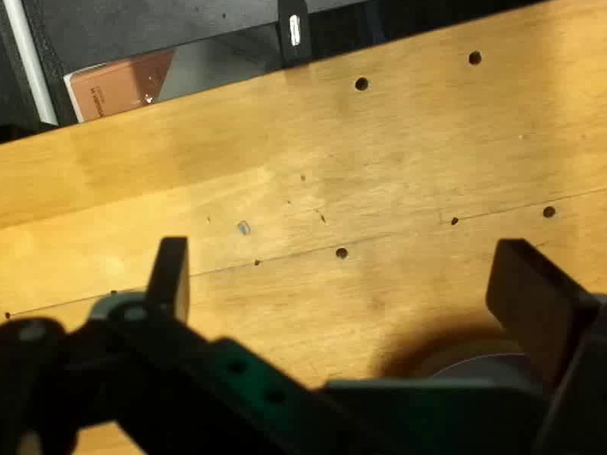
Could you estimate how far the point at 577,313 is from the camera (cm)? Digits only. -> 13.1
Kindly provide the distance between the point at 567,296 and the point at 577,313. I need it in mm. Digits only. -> 5
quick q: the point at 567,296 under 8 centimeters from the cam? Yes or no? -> no
